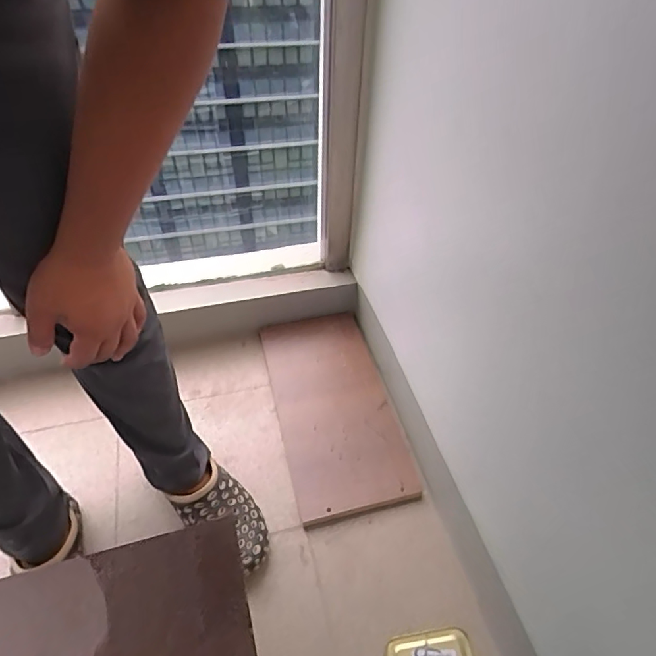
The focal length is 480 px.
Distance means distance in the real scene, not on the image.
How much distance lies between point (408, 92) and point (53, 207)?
1.647 ft

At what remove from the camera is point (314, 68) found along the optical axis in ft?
4.939

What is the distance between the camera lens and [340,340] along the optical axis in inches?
40.44

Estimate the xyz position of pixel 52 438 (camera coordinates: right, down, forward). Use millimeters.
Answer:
(-509, 206, 894)

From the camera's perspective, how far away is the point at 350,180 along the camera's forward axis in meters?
0.942

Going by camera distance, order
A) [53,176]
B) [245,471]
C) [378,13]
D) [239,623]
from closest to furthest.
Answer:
[239,623]
[53,176]
[378,13]
[245,471]

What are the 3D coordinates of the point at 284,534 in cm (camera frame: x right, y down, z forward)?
(-7.1, 34.3, 79.3)

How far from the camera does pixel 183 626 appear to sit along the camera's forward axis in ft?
1.204

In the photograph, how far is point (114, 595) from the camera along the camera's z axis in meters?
0.380

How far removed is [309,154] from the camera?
163.2 cm

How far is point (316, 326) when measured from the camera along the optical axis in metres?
1.066

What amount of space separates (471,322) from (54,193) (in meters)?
0.471

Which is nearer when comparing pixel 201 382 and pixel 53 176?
pixel 53 176

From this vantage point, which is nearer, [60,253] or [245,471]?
[60,253]

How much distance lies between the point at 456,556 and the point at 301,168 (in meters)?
1.321

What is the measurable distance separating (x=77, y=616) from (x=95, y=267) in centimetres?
29.3

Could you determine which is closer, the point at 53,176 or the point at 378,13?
the point at 53,176

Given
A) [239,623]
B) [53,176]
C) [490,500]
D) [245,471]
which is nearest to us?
[239,623]

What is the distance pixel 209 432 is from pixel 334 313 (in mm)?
375

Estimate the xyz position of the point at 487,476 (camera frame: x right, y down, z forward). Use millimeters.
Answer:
(209, 195, 624)

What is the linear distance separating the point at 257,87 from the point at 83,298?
4.517 feet

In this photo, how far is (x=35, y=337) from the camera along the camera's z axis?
47.4 cm

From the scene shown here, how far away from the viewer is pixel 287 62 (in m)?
1.550
